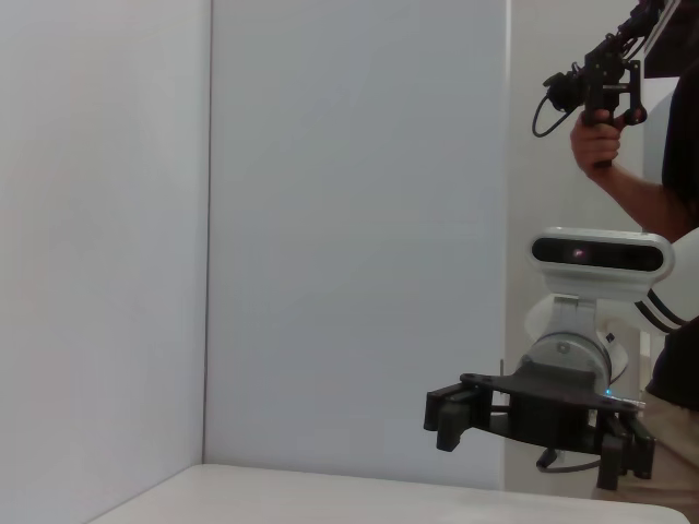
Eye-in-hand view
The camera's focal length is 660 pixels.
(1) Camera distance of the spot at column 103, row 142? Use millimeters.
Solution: 678
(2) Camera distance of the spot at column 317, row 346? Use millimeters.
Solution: 846
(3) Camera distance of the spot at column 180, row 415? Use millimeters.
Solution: 821
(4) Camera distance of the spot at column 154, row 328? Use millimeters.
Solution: 763
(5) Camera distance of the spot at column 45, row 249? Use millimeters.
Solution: 597
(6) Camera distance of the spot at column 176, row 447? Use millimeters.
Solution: 816
